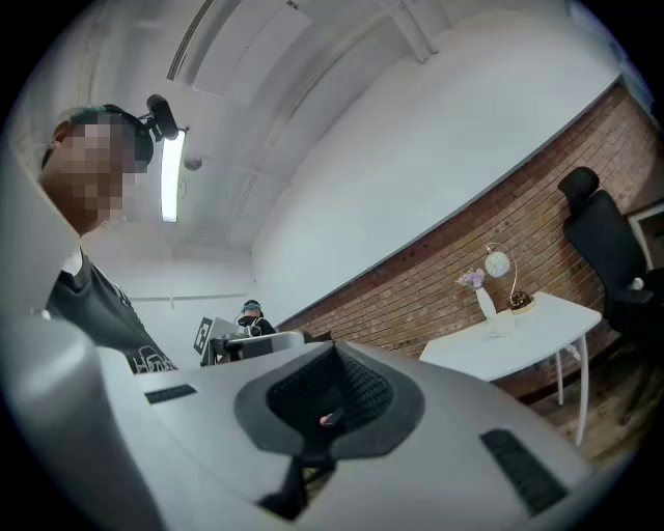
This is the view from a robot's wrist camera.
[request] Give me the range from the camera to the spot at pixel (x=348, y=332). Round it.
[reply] I'd say 1.5 meters.
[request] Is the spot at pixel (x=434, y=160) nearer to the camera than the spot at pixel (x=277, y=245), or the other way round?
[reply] The spot at pixel (x=434, y=160) is closer.
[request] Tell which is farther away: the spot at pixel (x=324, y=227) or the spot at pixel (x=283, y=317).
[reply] The more distant is the spot at pixel (x=283, y=317).
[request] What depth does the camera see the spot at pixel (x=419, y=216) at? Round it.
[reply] Looks like 0.9 meters.
